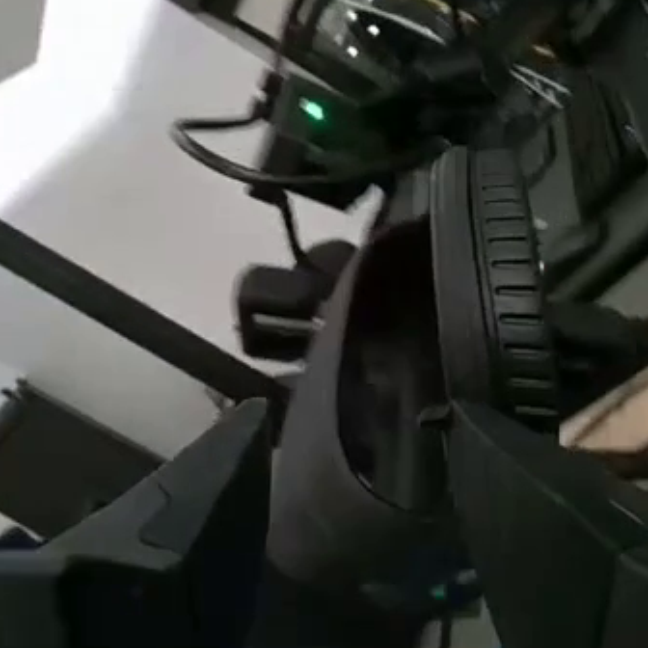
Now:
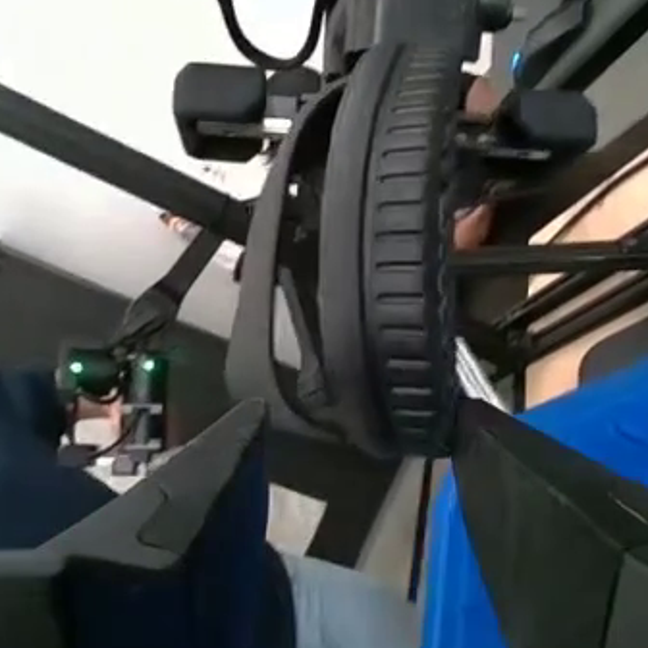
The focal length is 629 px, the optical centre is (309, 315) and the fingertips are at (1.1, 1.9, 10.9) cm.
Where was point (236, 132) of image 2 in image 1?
[287, 327]
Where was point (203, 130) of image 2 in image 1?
[259, 321]
